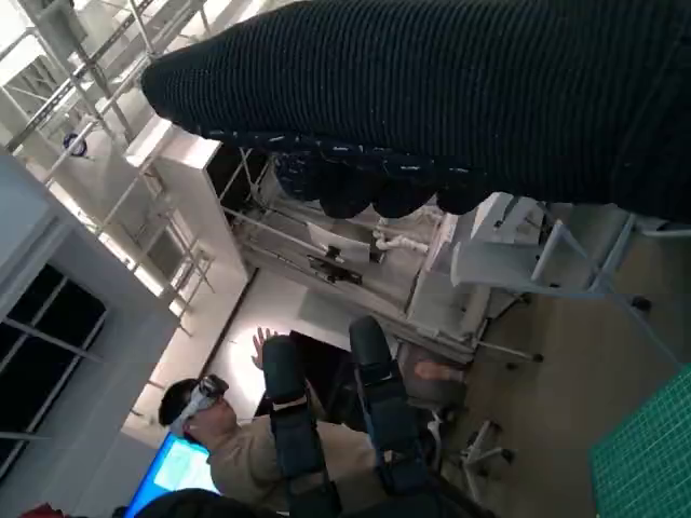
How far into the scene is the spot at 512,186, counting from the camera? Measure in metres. ~0.078 metres
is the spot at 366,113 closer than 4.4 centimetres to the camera nope
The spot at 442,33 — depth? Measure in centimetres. ~7.3 centimetres
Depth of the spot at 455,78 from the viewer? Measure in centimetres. ~7.3 centimetres
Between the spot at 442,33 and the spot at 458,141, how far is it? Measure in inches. ~0.7 inches
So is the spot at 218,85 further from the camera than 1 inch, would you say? yep
